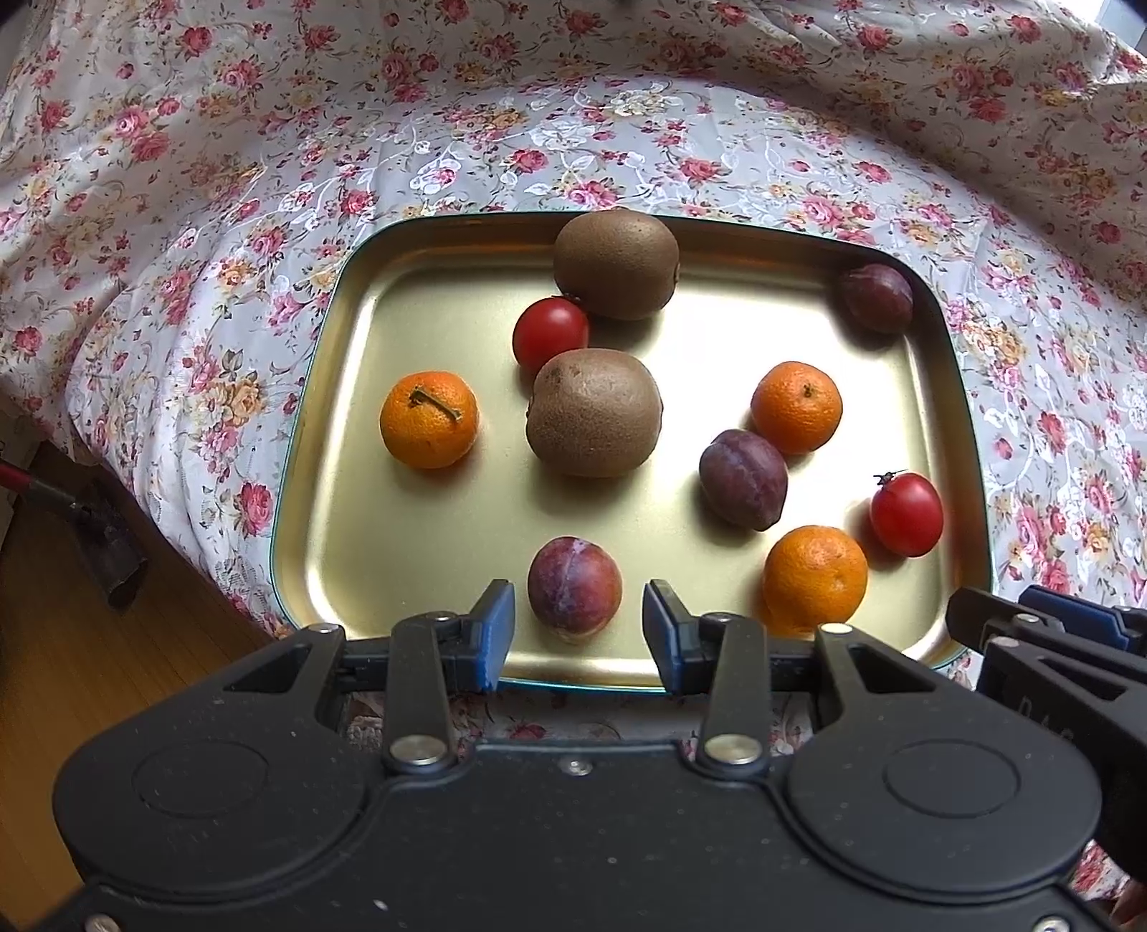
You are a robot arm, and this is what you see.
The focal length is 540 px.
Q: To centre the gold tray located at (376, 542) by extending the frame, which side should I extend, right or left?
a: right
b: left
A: b
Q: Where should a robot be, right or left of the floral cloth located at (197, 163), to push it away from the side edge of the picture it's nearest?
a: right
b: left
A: b
